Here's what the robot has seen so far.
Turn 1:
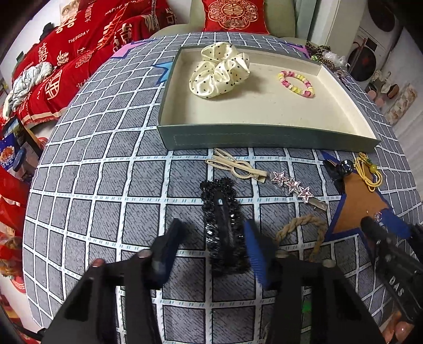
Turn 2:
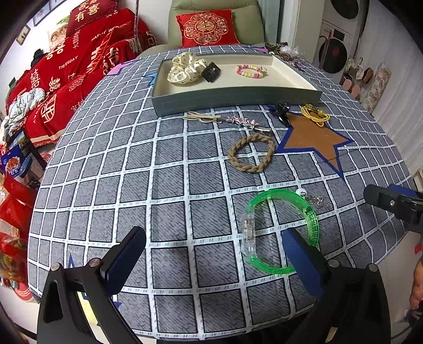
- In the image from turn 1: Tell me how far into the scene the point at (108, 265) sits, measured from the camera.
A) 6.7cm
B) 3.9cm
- A
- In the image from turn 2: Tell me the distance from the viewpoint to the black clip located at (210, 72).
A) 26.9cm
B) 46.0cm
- A
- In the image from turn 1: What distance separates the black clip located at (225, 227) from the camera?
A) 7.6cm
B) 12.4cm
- B
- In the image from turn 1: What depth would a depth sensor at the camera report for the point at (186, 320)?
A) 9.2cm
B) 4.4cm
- A
